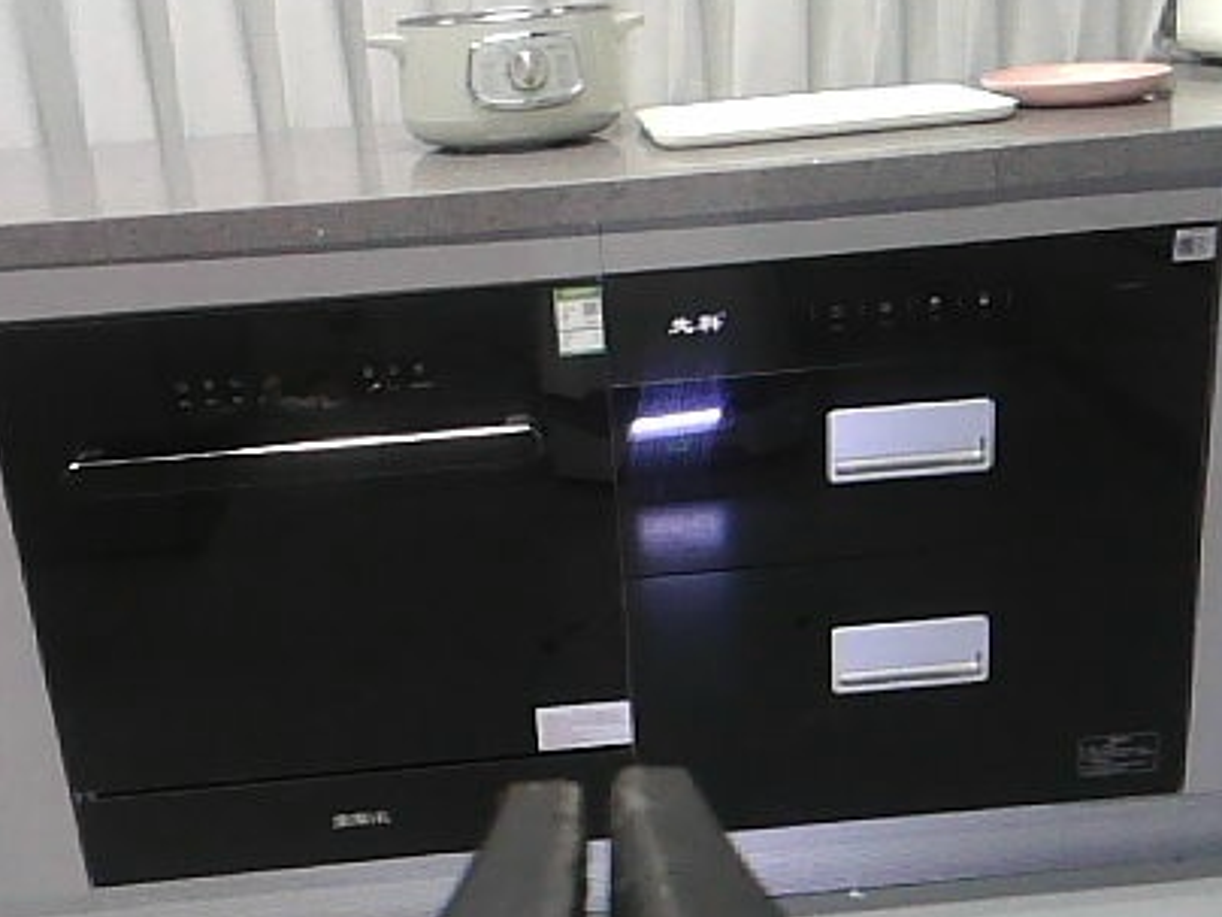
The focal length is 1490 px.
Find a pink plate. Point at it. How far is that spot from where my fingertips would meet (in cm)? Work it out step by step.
Where the fingertips would meet: pixel (587, 872), depth ~ 12.0 cm
Pink plate: pixel (1039, 86), depth ~ 159.3 cm
Ahead = object depth - fingertip depth = 159.3 - 12.0 = 147.3 cm
Right of the fingertips ~ 48.1 cm
Down from the fingertips ~ -46.7 cm
Distance = sqrt(ahead**2 + right**2 + down**2) = sqrt(147.3**2 + 48.1**2 + (-46.7)**2) = 161.8 cm
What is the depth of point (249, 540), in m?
1.473
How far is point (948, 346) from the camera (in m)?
1.451
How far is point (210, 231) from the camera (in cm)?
137.0
